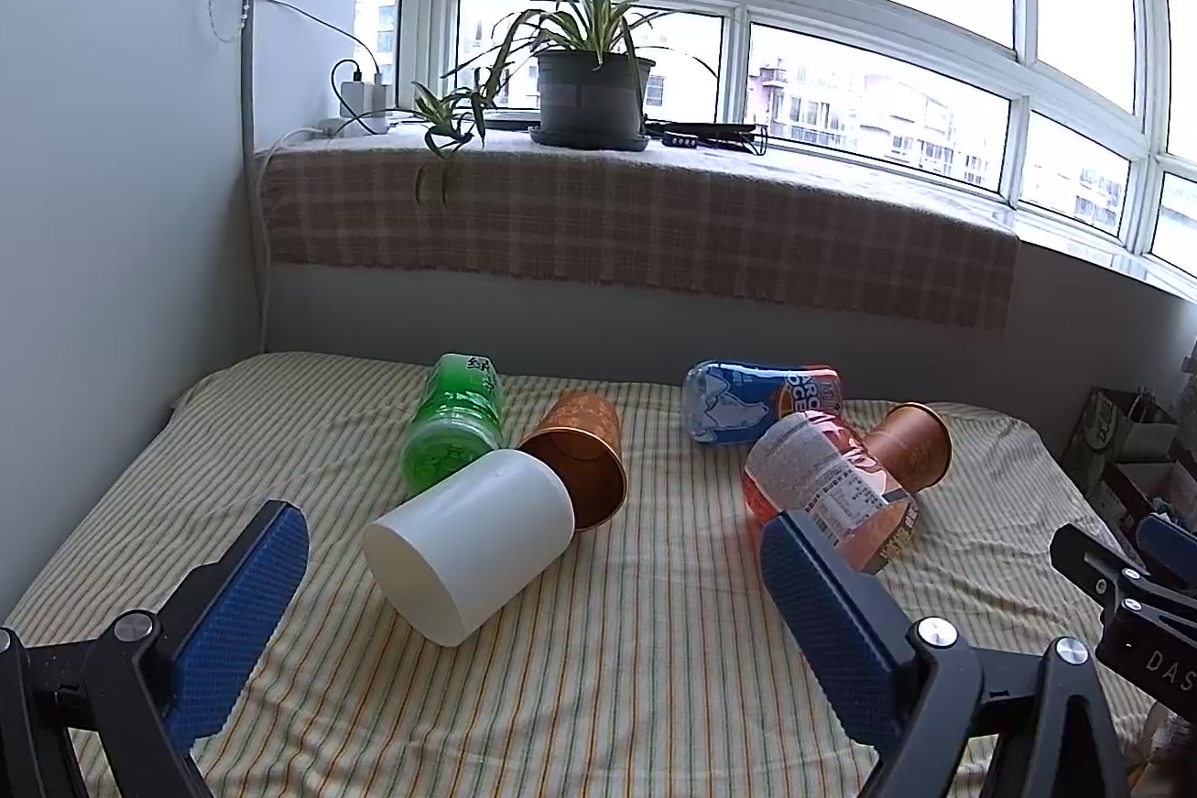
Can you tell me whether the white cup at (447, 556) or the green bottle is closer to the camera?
white cup

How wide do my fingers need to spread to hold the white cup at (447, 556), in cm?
6.5

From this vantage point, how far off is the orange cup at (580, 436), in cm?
33.1

